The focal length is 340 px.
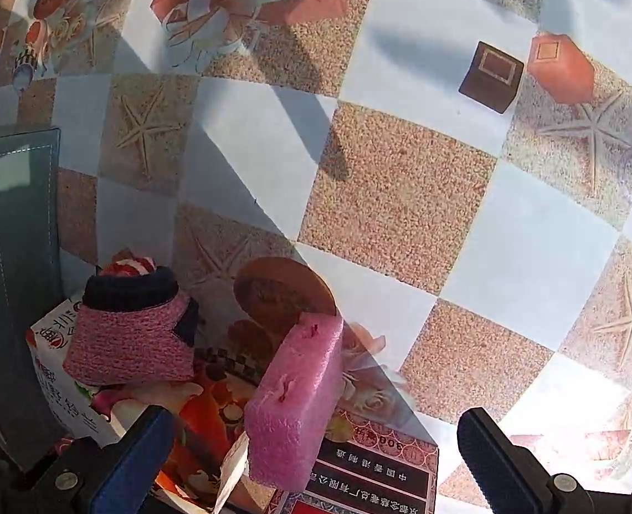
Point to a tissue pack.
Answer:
(61,369)

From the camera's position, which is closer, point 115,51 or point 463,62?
point 463,62

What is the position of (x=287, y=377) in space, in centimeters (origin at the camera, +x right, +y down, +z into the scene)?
(-1.0, 4.2, 11.3)

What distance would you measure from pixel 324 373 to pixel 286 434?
0.096 ft

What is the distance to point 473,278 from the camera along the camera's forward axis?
0.133m

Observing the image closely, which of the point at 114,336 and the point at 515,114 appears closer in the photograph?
the point at 515,114

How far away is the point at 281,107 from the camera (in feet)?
0.441

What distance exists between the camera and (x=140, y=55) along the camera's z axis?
143mm

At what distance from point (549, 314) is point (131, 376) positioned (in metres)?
0.196

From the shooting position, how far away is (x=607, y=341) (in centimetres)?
11.7

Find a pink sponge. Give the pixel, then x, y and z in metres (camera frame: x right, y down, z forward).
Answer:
(296, 402), at (-0.006, 0.046, 0.103)

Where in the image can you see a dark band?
[130,291]

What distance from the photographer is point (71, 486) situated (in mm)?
52

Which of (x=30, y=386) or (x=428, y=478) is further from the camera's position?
(x=30, y=386)

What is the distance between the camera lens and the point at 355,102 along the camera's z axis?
0.412ft

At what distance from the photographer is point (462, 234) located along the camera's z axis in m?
0.129

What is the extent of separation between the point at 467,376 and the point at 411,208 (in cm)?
8.5

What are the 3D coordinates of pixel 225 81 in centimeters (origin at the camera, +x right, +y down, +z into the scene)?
(-4.0, -8.1, 13.7)

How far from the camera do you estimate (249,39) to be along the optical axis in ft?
0.418

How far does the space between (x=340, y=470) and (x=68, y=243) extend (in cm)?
23.4
